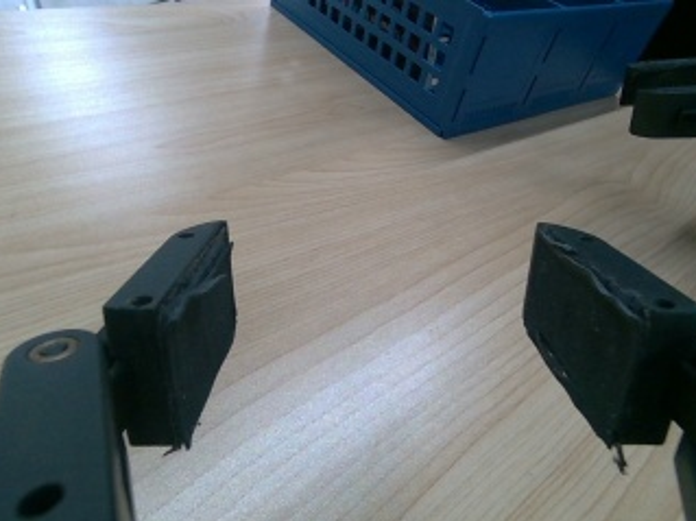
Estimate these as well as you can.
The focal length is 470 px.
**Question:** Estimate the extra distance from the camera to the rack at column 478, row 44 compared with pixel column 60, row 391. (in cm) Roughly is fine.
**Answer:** ~23 cm

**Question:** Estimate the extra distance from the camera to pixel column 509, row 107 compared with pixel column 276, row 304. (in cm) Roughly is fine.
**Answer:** ~15 cm

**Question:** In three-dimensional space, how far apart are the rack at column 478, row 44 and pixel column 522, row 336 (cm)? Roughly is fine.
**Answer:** ~19 cm

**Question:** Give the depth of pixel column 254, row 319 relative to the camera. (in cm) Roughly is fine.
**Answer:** ~21 cm

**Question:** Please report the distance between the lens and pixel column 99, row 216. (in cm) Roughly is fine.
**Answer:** ~23 cm

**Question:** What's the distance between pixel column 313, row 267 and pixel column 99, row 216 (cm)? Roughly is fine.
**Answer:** ~11 cm

